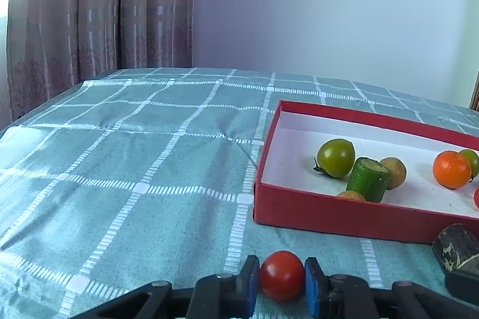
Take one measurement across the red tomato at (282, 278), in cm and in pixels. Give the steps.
Real span ≈ 2.6 cm
Edge pixels: (282, 250), (282, 301)
Span in the image = 301 − 250 = 51 px
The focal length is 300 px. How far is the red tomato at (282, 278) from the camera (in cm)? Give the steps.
Depth = focal length × real span ÷ span in the image = 300 × 2.6 ÷ 51 = 15.3 cm
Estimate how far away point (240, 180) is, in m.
0.25
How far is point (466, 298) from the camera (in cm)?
13.8
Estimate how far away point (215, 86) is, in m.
0.49
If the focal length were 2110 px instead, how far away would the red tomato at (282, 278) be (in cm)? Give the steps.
Depth = focal length × real span ÷ span in the image = 2110 × 2.6 ÷ 51 = 107.6 cm
